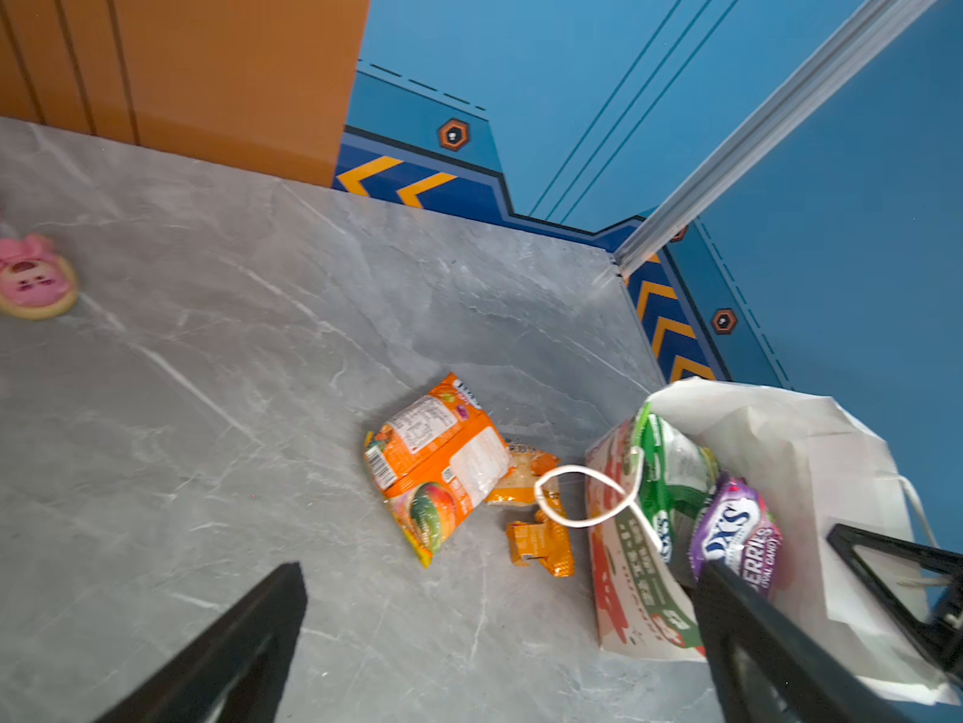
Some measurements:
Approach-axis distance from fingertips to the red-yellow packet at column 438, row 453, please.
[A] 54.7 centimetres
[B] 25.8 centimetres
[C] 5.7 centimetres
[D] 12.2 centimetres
[B]
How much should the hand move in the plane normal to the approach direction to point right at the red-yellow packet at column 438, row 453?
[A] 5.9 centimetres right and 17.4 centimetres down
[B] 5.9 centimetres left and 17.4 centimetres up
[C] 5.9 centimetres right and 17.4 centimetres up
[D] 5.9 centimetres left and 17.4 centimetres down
[D]
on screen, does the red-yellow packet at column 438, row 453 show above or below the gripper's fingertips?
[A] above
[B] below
[A]
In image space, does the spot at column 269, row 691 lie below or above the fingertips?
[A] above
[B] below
[B]
